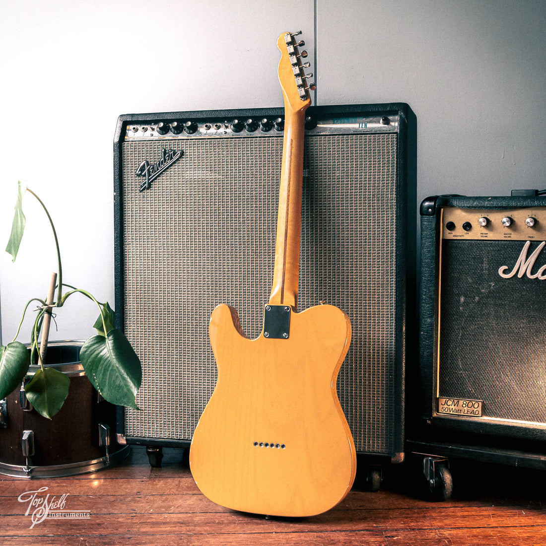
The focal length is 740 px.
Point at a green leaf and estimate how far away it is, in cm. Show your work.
Location: (112, 367)
Edge pixels: (97, 336), (135, 409)
Size in pixels = √((135 - 97)² + (409 - 336)²) = 82 px
Real size ≈ 16.8 cm
Depth = focal length × real size / size in pixels = 740 × 16.8 / 82 = 151.6 cm
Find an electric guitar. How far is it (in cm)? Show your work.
Location: (278, 370)
Edge pixels: (271, 513), (294, 35)
Size in pixels = √((294 - 271)² + (513 - 35)²) = 479 px
Real size ≈ 95.3 cm
Depth = focal length × real size / size in pixels = 740 × 95.3 / 479 = 147.2 cm
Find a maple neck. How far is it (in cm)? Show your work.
Location: (291, 170)
Edge pixels: (284, 303), (298, 32)
Size in pixels = √((298 - 284)² + (303 - 32)²) = 271 px
Real size ≈ 57.5 cm
Depth = focal length × real size / size in pixels = 740 × 57.5 / 271 = 157.0 cm
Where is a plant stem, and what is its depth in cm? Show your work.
Location: (57, 245)
Edge pixels: (28, 187), (61, 305)
Size in pixels = √((61 - 28)² + (305 - 187)²) = 123 px
Real size ≈ 27.2 cm
Depth = focal length × real size / size in pixels = 740 × 27.2 / 123 = 163.6 cm
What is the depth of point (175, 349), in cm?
167.4
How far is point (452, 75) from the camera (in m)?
1.902
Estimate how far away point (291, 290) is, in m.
1.517
